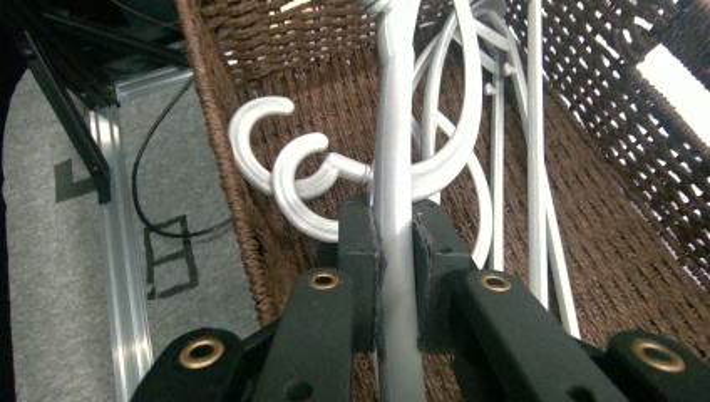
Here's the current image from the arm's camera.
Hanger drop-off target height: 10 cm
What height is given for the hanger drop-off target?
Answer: 10 cm
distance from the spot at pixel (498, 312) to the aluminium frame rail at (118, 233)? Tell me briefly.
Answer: About 125 cm apart.
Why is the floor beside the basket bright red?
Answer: It isn't red; the floor is grey.
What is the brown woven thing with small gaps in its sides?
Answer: A wicker-style basket
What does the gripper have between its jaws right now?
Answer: It has part of a white plastic hanger between its black jaws.
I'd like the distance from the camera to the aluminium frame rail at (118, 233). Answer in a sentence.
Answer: The camera is 107 cm from the aluminium frame rail at (118, 233).
